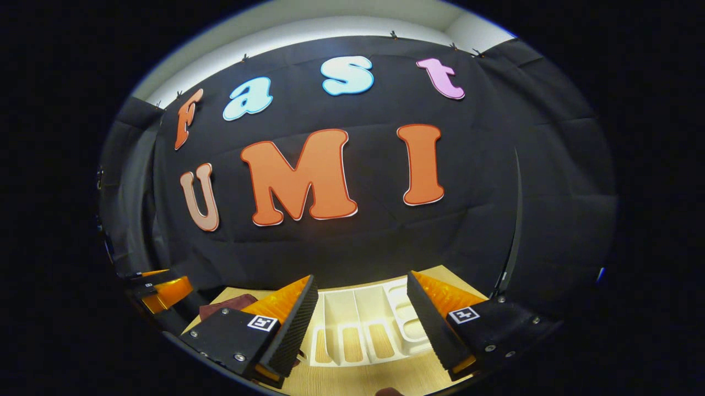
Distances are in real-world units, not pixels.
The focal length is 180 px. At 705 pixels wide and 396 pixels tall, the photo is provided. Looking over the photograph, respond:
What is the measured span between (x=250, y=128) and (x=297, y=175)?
25.8 cm

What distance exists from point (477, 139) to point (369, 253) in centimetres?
65.7

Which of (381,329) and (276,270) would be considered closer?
(381,329)

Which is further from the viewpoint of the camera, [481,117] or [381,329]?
[481,117]

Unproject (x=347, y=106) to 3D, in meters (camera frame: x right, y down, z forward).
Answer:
(-0.018, -0.344, 0.481)

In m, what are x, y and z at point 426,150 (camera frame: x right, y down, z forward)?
(0.236, -0.192, 0.519)

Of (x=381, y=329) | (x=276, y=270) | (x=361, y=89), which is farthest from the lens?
(x=276, y=270)

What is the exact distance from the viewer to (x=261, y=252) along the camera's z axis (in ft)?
1.83

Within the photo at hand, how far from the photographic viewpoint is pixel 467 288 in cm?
47.5

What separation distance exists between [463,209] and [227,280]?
3.565 ft

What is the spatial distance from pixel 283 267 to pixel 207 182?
18.34 inches

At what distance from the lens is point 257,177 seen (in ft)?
1.62

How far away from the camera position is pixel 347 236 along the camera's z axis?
0.57m

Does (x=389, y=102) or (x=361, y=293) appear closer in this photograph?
(x=361, y=293)

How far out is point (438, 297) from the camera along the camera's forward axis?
91mm

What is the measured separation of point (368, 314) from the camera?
41.1 centimetres

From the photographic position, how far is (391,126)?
49.9 centimetres

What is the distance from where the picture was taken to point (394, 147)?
51.3 cm

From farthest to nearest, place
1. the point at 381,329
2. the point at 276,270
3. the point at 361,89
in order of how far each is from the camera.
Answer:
the point at 276,270
the point at 361,89
the point at 381,329

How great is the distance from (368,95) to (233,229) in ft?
2.31

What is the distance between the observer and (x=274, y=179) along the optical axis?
1.635ft

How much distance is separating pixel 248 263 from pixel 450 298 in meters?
0.71

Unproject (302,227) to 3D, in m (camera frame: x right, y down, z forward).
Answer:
(-0.165, 0.091, 0.545)
